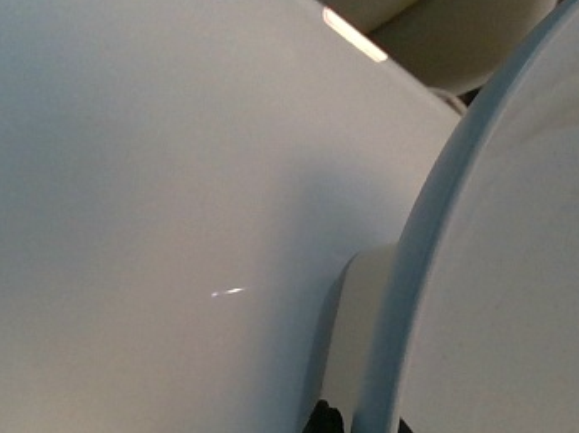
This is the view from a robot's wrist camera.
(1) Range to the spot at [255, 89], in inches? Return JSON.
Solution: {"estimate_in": 21.2}
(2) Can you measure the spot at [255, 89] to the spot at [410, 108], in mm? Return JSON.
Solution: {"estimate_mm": 180}
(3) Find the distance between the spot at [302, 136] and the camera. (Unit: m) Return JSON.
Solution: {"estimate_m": 0.556}
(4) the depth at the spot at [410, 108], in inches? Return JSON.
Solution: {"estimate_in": 25.6}
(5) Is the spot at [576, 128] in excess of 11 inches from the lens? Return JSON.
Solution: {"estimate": false}
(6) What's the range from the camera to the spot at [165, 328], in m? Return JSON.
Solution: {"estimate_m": 0.438}
